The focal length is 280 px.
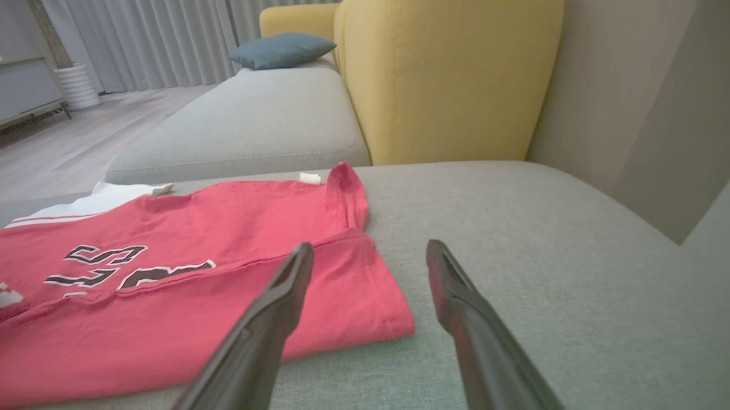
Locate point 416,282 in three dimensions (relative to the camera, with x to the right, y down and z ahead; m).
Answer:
(0.040, 0.043, 0.222)

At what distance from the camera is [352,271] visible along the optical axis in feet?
0.656

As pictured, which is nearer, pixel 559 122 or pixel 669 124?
pixel 669 124

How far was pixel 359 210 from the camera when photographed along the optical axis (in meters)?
0.279

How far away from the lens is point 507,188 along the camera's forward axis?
0.352 m

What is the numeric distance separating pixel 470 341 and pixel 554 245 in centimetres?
23.7

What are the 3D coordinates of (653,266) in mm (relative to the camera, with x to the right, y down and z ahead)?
(255, 34, 239)

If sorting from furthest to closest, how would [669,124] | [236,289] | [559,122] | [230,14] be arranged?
[230,14]
[559,122]
[669,124]
[236,289]

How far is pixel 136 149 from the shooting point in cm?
58.1

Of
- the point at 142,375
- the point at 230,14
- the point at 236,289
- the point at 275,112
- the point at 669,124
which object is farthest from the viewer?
the point at 230,14

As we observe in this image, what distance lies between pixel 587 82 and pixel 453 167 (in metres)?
0.262

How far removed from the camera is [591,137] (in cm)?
44.0

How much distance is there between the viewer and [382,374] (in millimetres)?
168

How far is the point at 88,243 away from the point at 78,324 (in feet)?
0.361

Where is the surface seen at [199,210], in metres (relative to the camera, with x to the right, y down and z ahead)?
(-0.179, -0.019, 0.302)

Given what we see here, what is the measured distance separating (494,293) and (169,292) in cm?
24.2

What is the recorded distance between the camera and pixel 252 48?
1.486 metres

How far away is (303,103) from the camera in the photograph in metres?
0.776

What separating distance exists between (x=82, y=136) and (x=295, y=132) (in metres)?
2.201

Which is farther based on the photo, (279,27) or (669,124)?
(279,27)

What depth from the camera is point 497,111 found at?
49.4 centimetres

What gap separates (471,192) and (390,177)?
106 millimetres

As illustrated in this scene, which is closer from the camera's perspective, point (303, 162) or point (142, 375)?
point (142, 375)
